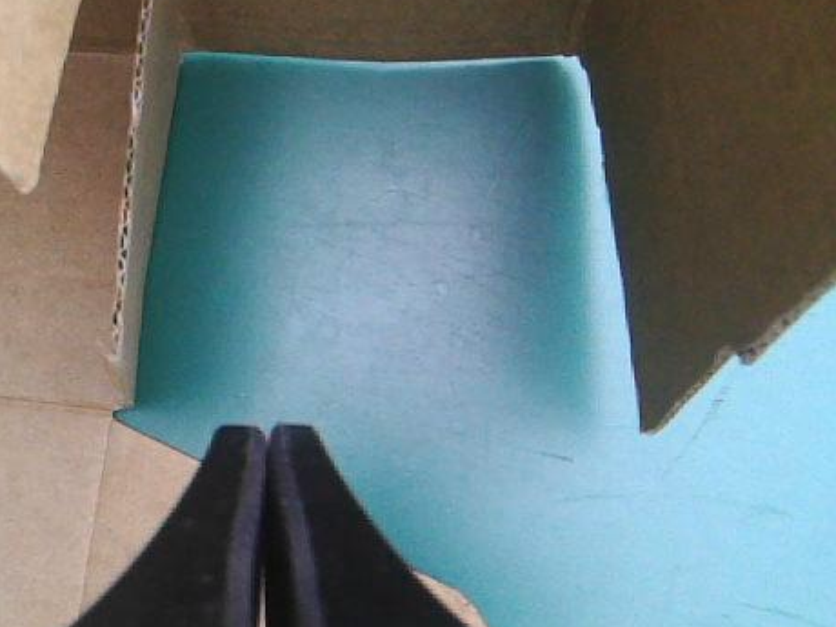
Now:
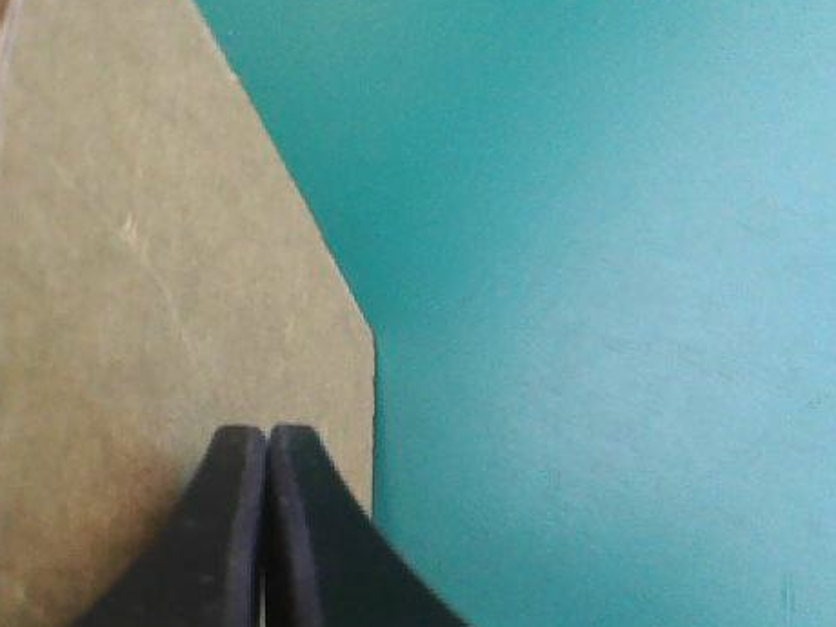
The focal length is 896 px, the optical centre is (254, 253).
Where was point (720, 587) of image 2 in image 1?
[560, 227]
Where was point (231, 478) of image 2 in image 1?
on the gripper
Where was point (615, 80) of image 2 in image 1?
out of view
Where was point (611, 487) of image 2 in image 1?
[450, 166]
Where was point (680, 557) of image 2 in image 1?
[521, 210]
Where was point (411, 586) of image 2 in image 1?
on the gripper
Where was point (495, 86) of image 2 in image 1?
out of view
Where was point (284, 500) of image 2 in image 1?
on the gripper
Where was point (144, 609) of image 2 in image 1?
on the gripper
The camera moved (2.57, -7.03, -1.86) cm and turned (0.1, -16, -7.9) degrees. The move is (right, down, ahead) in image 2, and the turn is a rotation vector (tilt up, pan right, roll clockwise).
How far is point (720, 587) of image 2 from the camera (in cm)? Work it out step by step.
Match in image 1: (560, 227)
Lens distortion: small
Corrected for the turn = (560, 227) rotated by (-0.1, 16, 7.9) degrees = (878, 293)
Parallax in y = 293 − 587 = -294 px
Pixels from centre = 293 − 253 = 40 px
Depth = (focal length × move down − pixels from centre × move ahead) / parallax = (896 × (-7.03) − 40 × (-1.86)) / (-294) = (-6298.88 − (-74.4)) / (-294) = -6224.48 / (-294) = 21.2 cm
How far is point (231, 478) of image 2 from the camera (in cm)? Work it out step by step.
Match in image 1: it moves with the camera, so can't triangulate
Depth by eye ≈ 10.0 cm
